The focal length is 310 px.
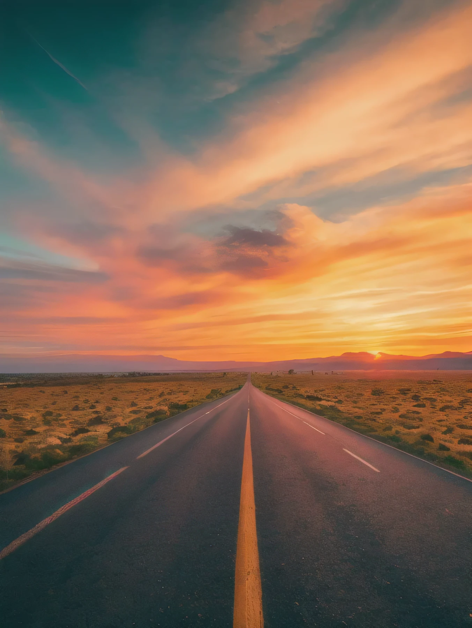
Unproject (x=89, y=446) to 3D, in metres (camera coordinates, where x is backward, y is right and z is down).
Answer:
(-12.52, -5.87, 5.34)

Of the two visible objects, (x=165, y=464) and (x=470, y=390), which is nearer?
(x=165, y=464)

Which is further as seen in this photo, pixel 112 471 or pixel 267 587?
pixel 112 471

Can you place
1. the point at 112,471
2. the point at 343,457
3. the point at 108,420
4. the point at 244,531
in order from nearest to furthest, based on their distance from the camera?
the point at 244,531, the point at 112,471, the point at 343,457, the point at 108,420

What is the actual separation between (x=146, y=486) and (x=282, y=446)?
6271 mm

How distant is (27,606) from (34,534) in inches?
75.3

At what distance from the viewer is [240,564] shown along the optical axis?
4.36m

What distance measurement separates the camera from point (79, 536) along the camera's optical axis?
5.18m

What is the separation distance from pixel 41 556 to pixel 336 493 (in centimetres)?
597

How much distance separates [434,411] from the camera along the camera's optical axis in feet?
89.5

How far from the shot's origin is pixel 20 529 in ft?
17.8

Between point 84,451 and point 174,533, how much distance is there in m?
8.16

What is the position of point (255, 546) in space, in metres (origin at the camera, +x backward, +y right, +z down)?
(-4.86, 0.30, 3.62)

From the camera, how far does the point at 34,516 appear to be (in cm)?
595

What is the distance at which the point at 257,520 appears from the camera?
580cm

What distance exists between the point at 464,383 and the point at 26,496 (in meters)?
85.7

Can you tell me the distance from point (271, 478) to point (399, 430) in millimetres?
12837

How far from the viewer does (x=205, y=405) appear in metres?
31.2

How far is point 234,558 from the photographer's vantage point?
177 inches

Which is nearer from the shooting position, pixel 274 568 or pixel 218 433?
pixel 274 568

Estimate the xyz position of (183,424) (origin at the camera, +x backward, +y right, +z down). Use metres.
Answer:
(-17.80, -3.00, 6.31)

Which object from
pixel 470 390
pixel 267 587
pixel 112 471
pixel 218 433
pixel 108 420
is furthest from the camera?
pixel 470 390

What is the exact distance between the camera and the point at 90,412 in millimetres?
24766
